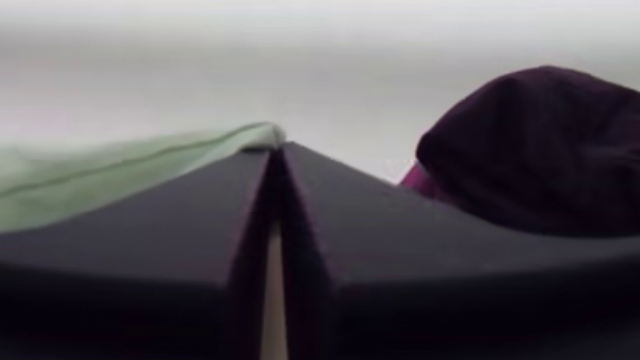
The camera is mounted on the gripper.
Next, the distance between pixel <530, 227> and pixel <433, 285>.
(A) 180 millimeters (B) 354 millimeters (C) 253 millimeters (D) 129 millimeters
Answer: C
What's nearer the camera in this picture, pixel <170, 212> or pixel <155, 36>?
(A) pixel <155, 36> (B) pixel <170, 212>
Answer: B
Is pixel <530, 227> more in the foreground than pixel <359, 10>?
(A) No (B) Yes
Answer: B
Judging by depth only, is pixel <238, 10> nearer to the viewer than pixel <433, 285>?
(A) Yes (B) No
Answer: B
